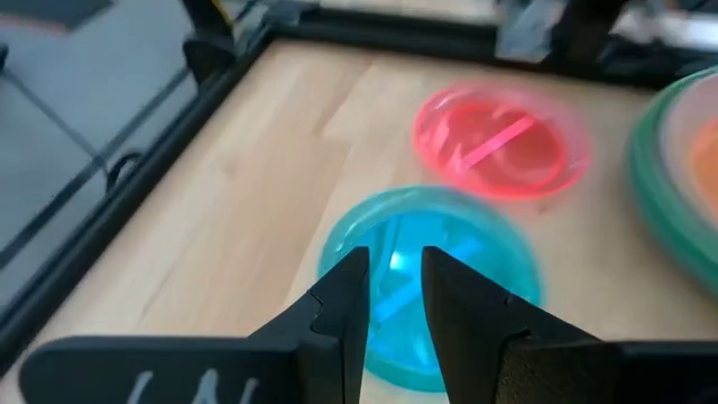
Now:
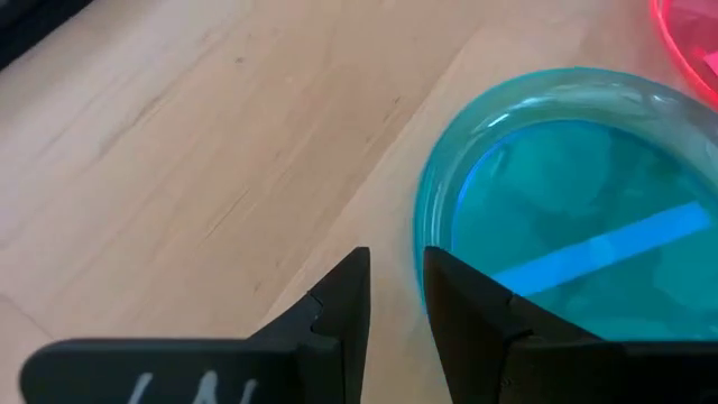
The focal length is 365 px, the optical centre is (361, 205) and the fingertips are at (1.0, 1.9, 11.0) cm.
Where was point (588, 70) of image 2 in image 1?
[398, 188]
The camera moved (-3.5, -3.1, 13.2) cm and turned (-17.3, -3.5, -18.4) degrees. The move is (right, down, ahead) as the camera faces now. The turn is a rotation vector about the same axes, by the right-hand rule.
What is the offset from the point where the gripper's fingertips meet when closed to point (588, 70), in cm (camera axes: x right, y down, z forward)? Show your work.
In image 1: (398, 188)
Lens distortion: small
With the camera's turn undone = (398, 188) rotated by (17.3, 3.5, 18.4) degrees = (445, 91)
Parallax in x = 445 − 588 = -143 px
Pixels from centre = 445 − 361 = 84 px
Depth = (focal length × move right − pixels from centre × move ahead) / parallax = (365 × (-3.5) − 84 × 13.2) / (-143) = (-1277.5 − 1108.8) / (-143) = -2386.3 / (-143) = 16.7 cm
Right of the camera ≈ 10.5 cm
Down from the camera ≈ -6.3 cm
From the fingertips = (right, down, depth) − fingertips = (10.5, -6.3, 16.7) − (1.0, 1.9, 11.0) = (9.5, -8.2, 5.7) cm
Would closing now pinch that exact spot? no
